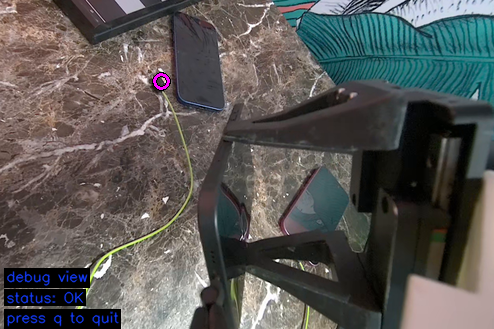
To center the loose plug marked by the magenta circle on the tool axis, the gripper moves 5.9 centimetres to the left and 3.1 centimetres up.
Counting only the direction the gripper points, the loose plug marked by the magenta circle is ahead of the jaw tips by 28.0 centimetres.
